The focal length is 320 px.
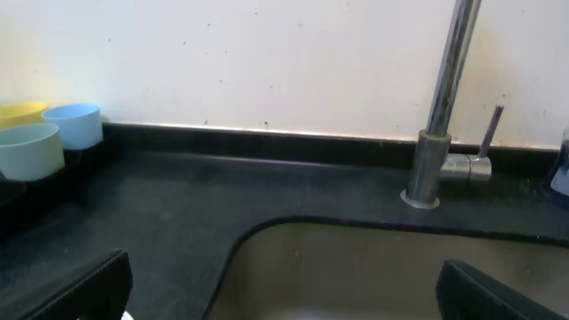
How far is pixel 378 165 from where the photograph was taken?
0.497 metres

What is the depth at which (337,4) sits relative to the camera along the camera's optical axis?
437 millimetres

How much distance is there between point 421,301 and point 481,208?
0.578 ft

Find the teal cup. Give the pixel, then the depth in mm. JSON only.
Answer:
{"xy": [22, 151], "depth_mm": 366}

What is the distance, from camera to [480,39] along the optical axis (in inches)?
17.08

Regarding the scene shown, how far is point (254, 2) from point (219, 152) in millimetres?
235

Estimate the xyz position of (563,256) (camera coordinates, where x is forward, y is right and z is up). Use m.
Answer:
(0.335, 0.300, -0.104)

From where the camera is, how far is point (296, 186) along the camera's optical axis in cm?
44.4

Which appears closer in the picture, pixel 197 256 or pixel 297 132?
pixel 197 256

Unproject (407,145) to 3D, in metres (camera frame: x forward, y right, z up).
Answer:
(0.483, 0.188, 0.021)

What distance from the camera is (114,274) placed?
0.287 ft

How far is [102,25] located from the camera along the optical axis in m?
0.490

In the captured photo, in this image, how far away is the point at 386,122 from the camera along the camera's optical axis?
0.494 m

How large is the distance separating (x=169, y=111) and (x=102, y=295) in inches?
19.24

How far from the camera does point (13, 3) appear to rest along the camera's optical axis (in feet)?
1.613

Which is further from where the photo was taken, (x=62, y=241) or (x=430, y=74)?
(x=430, y=74)

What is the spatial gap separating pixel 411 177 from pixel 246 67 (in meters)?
0.289

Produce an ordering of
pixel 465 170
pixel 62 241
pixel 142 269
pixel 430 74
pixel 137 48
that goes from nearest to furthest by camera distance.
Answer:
pixel 142 269 → pixel 62 241 → pixel 465 170 → pixel 430 74 → pixel 137 48
